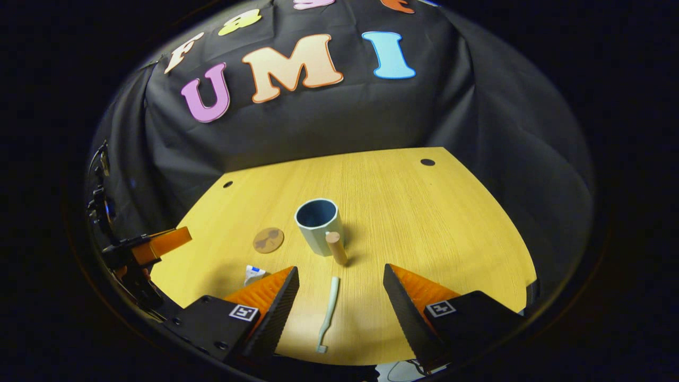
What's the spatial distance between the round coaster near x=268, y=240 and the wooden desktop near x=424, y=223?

The round coaster near x=268, y=240 and the wooden desktop near x=424, y=223 are 13.8 inches apart.

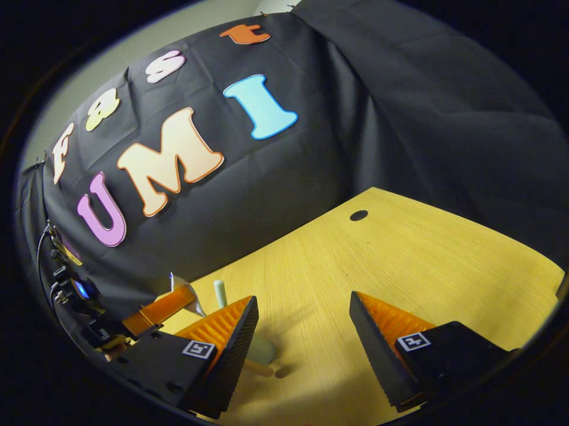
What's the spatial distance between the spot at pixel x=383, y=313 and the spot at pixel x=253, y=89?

The spot at pixel x=383, y=313 and the spot at pixel x=253, y=89 are 28.3 inches apart.

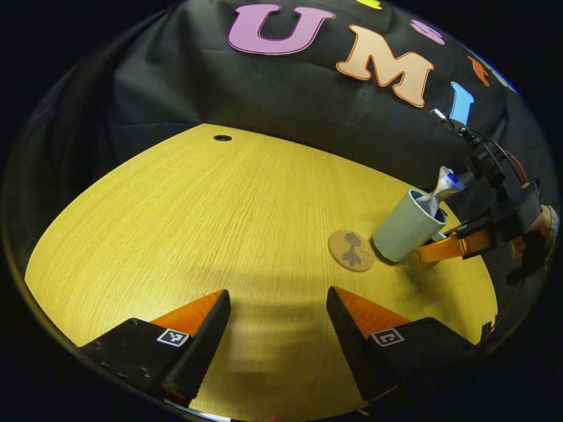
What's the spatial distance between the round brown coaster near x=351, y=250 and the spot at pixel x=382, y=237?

The round brown coaster near x=351, y=250 and the spot at pixel x=382, y=237 are 2.2 inches apart.

